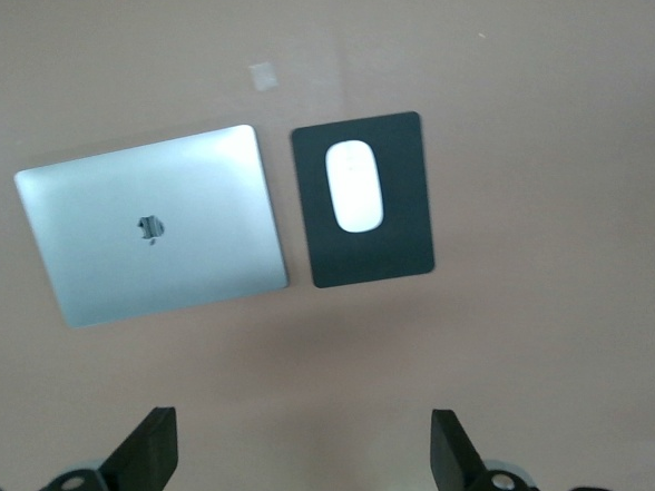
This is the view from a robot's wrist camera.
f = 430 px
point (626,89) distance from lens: 52.7 cm.
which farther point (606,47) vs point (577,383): Point (577,383).
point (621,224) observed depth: 55.9 cm.
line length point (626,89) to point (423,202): 28.1 cm.
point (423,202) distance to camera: 55.3 cm.
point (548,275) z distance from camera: 57.3 cm.
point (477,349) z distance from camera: 59.3 cm.
